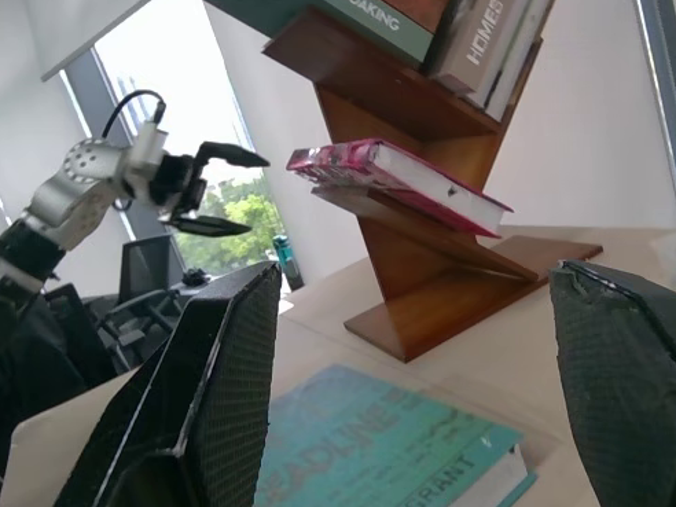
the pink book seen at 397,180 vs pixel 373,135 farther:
pixel 373,135
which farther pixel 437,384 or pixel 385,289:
pixel 385,289
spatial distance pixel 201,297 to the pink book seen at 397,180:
37.3 centimetres
